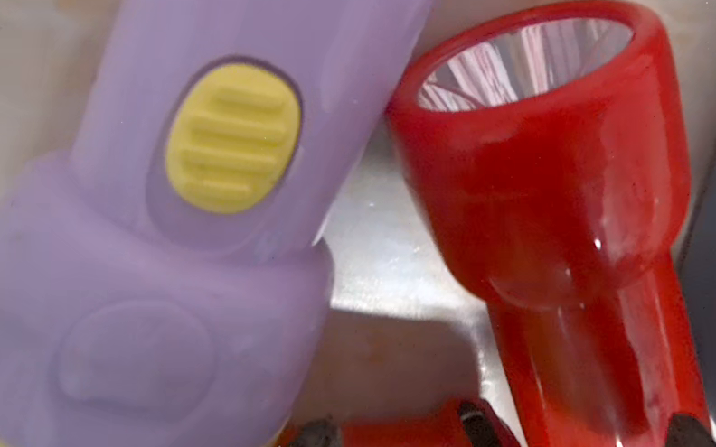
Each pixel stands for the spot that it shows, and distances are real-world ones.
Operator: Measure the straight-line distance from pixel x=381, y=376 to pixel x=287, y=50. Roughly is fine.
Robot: 8 cm.
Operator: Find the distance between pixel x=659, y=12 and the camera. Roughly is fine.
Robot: 11 cm.
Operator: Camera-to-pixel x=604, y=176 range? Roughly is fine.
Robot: 8 cm.
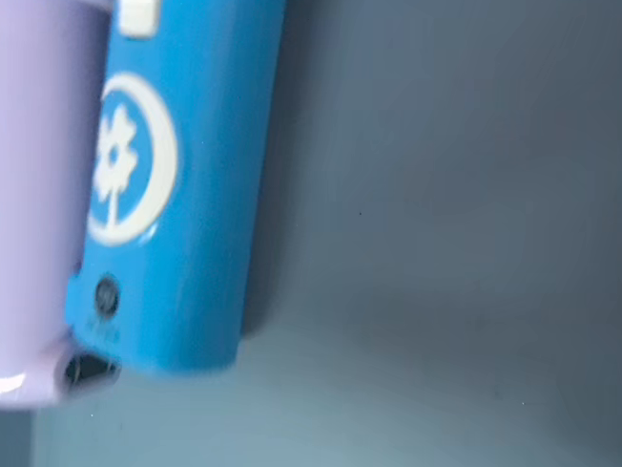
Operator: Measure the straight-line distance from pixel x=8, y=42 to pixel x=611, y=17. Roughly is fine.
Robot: 12 cm.
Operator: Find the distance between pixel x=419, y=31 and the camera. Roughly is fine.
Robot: 14 cm.
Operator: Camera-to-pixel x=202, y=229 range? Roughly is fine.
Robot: 12 cm.
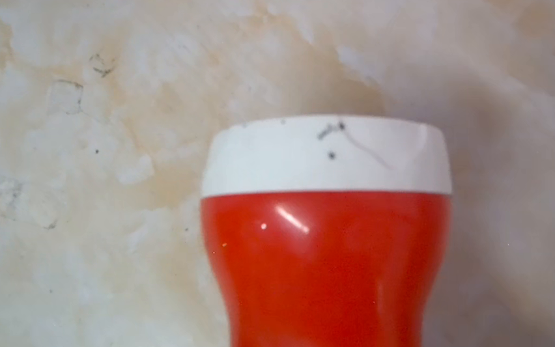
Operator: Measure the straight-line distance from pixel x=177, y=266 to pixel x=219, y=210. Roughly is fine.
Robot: 6 cm.
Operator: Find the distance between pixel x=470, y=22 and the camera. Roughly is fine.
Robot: 13 cm.
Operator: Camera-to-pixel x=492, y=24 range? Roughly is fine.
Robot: 12 cm.
